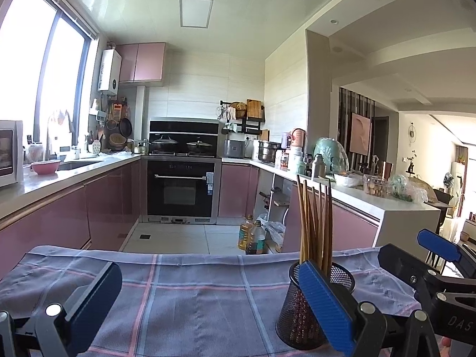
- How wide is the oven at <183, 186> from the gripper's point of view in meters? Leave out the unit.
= 0.83
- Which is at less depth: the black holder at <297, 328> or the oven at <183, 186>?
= black holder
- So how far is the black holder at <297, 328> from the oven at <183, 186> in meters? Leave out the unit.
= 2.30
